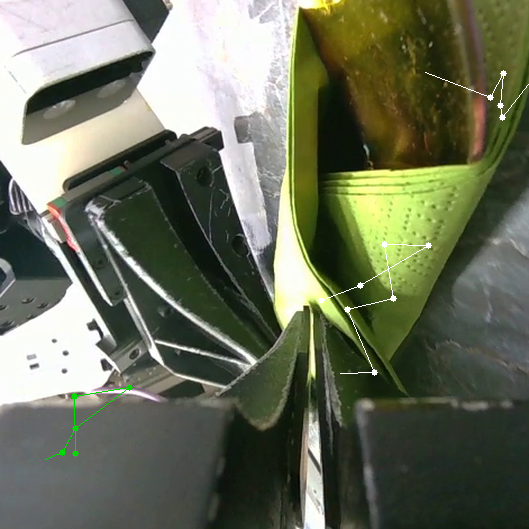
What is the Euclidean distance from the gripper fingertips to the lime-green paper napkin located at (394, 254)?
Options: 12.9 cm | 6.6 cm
6.6 cm
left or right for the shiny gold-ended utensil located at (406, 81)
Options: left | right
right
